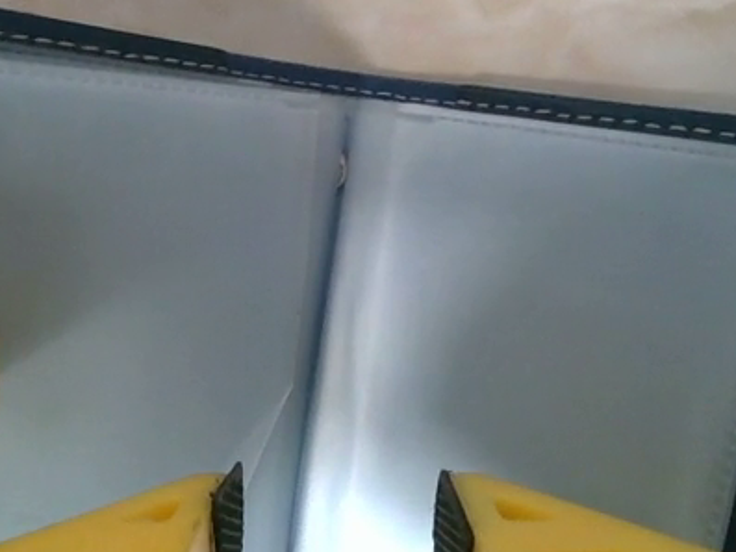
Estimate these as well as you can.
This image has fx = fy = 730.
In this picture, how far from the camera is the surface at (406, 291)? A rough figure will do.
12cm

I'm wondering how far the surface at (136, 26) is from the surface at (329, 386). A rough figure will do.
8cm

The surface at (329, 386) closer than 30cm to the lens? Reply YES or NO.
YES

